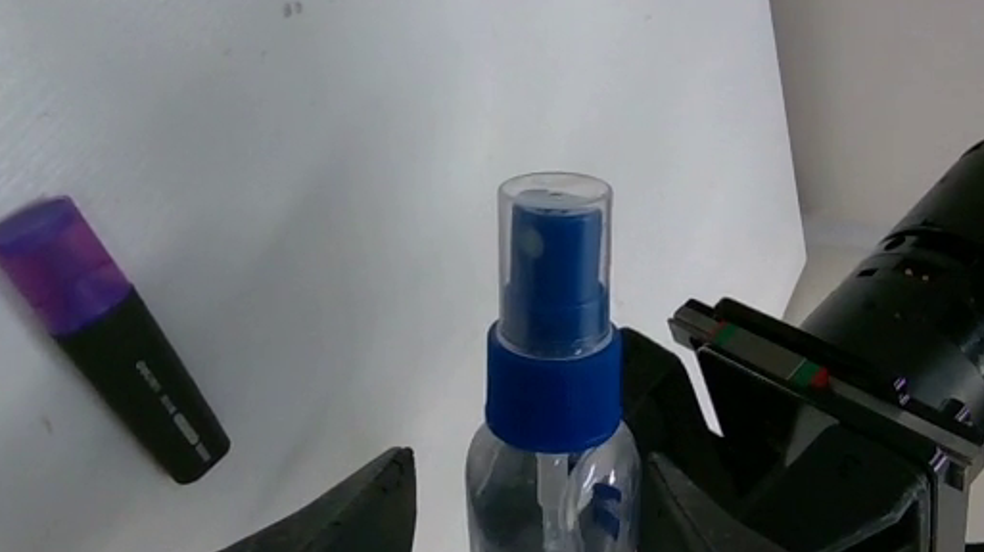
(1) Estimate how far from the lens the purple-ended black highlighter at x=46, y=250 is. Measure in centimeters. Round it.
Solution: Approx. 21 centimetres
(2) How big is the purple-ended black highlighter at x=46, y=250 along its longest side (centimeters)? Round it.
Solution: Approx. 10 centimetres
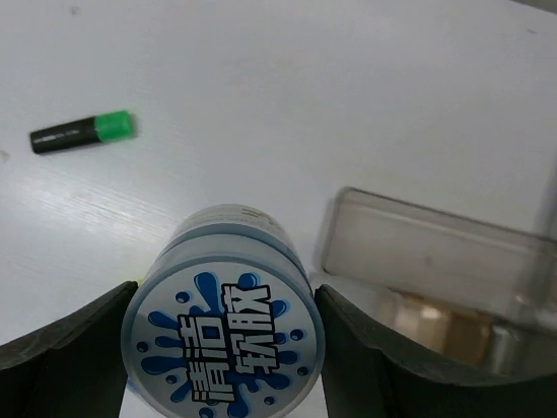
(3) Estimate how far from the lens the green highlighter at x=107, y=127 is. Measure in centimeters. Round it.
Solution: Approx. 40 centimetres
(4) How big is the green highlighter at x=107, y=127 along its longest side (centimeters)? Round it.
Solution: Approx. 11 centimetres
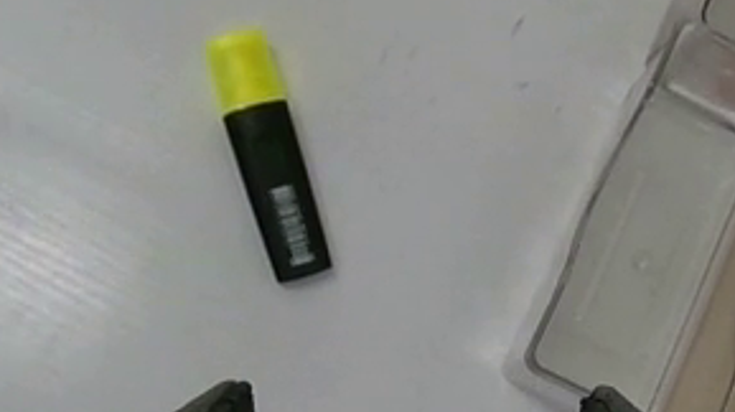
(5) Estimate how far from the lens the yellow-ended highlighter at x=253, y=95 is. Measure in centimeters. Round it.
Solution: Approx. 41 centimetres
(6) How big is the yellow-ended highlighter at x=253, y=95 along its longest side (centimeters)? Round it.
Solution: Approx. 10 centimetres
